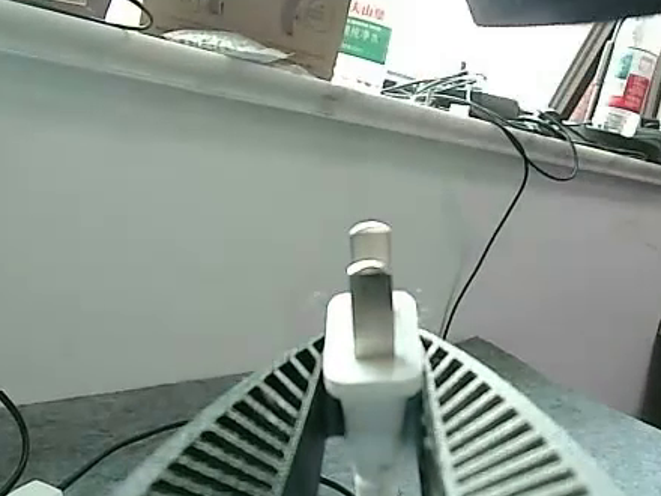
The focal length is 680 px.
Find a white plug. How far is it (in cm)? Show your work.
Location: (373, 355)
Opposite edges: (323, 372), (421, 372)
Size in pixels = 421 − 323 = 98 px
Physical size ≈ 1.7 cm
Depth = focal length × physical size ÷ size in pixels = 680 × 1.7 ÷ 98 = 11.8 cm
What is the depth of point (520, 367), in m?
0.76
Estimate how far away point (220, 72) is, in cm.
45.5
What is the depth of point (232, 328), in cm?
57.6
